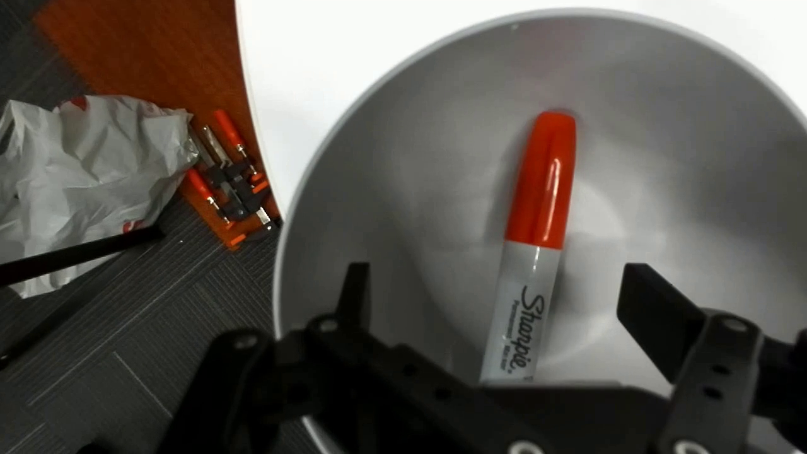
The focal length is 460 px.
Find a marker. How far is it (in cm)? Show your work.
Location: (539, 209)
Endpoints: (504, 244), (560, 255)
Apparent size = sqrt((560 - 504)**2 + (255 - 244)**2) = 57 px
Physical size ~ 2.1 cm
Distance = focal length * physical size / apparent size = 460 * 2.1 / 57 = 16.9 cm
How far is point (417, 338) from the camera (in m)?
0.189
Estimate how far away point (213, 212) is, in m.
0.944
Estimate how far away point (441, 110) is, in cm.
15.4
